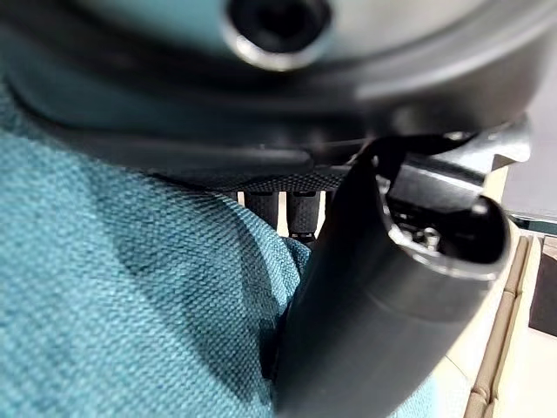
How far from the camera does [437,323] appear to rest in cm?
6.7

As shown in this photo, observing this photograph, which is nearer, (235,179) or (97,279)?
(97,279)

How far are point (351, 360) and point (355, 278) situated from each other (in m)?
0.026

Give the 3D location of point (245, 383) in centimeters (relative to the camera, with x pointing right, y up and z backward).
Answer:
(-1.3, -4.8, -7.7)

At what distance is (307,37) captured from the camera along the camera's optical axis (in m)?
0.050

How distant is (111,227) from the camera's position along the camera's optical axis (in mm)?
65

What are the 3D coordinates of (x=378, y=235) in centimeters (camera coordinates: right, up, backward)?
(2.1, -0.4, -6.2)

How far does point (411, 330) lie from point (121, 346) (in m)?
0.069

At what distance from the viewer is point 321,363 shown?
0.259 ft

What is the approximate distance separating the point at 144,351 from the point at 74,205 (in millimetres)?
37

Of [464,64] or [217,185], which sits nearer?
[464,64]

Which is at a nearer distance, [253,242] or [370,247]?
[370,247]

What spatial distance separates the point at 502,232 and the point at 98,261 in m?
0.096

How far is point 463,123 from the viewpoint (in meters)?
0.061

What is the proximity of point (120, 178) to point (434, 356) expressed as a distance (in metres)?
0.098

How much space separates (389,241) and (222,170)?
0.154 feet

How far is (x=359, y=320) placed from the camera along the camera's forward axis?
0.230 ft

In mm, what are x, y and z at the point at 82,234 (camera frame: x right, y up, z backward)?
(-48, -4, -60)

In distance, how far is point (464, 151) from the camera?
6.6 cm

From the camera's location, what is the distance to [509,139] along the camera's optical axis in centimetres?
6.5

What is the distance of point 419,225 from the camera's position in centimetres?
6.8
